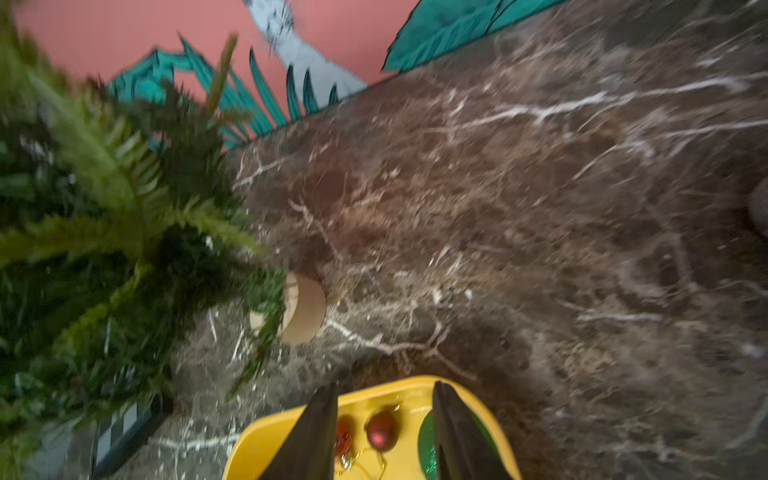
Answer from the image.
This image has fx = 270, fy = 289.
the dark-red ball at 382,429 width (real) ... 2.7 centimeters
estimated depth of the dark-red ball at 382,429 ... 22.7 centimeters
